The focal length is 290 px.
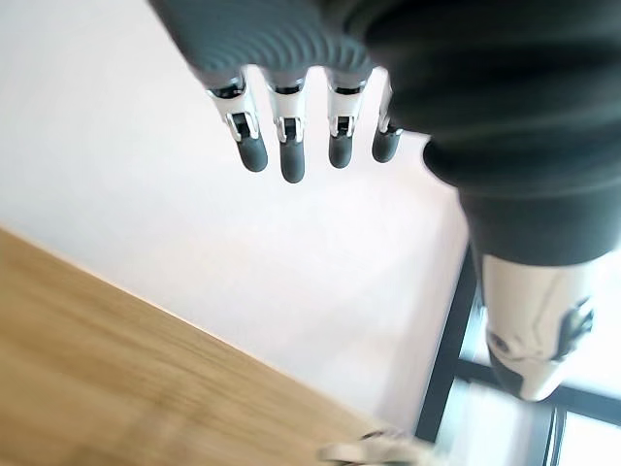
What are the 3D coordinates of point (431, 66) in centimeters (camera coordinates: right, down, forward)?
(1.8, -2.8, 4.6)

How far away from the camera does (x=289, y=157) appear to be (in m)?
0.150

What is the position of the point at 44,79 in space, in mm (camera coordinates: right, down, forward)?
(-119, -70, 125)

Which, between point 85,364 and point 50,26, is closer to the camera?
point 85,364

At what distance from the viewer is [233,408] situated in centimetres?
10.8

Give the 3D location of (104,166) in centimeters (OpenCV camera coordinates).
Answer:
(-9.7, -3.4, 13.3)

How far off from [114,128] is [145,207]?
0.040 m

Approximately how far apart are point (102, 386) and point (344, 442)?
10.6 cm

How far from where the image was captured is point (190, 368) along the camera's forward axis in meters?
0.102

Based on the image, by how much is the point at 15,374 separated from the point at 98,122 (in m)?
0.110

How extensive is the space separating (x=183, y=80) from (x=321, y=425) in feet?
0.625

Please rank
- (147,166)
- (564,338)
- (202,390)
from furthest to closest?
(147,166)
(202,390)
(564,338)

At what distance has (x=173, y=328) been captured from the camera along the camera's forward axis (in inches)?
4.00

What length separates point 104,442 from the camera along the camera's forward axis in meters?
0.084

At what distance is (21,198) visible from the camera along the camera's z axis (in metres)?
0.114

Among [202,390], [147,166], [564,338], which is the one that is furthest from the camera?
[147,166]

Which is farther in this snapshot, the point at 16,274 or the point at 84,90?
the point at 84,90

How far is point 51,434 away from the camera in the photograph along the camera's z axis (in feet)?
0.257

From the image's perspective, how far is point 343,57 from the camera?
64mm

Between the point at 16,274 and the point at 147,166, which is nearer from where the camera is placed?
the point at 16,274

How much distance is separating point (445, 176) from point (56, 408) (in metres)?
0.116

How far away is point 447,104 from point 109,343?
110mm

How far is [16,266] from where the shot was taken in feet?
0.268
